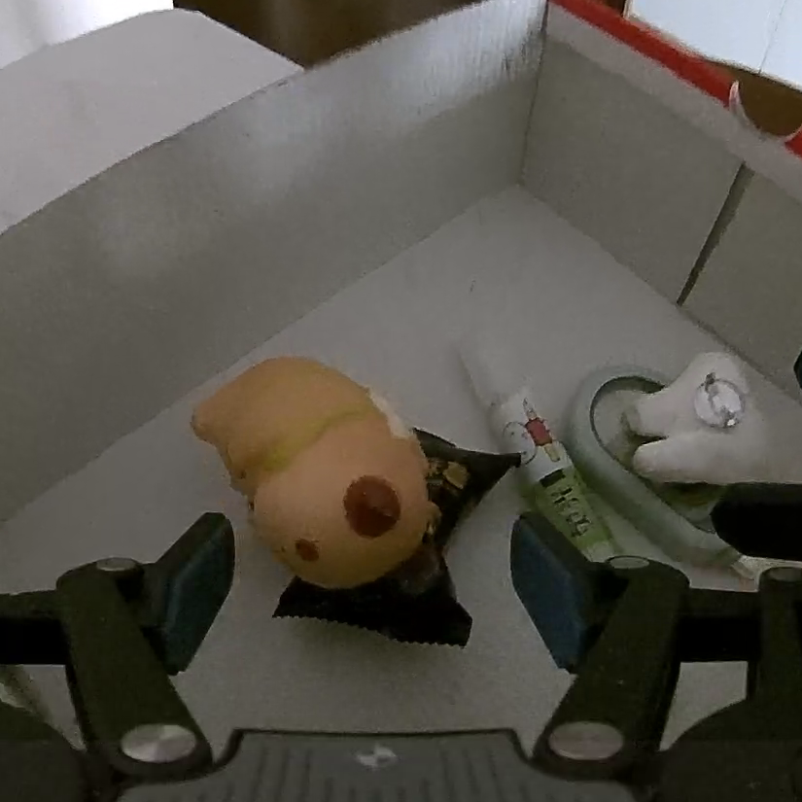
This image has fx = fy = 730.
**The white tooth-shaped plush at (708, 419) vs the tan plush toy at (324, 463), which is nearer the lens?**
tan plush toy

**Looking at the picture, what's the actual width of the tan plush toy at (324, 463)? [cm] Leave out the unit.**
4.2

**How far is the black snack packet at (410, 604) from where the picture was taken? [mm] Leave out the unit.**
187

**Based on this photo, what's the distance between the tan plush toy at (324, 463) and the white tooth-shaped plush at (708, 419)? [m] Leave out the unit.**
0.128

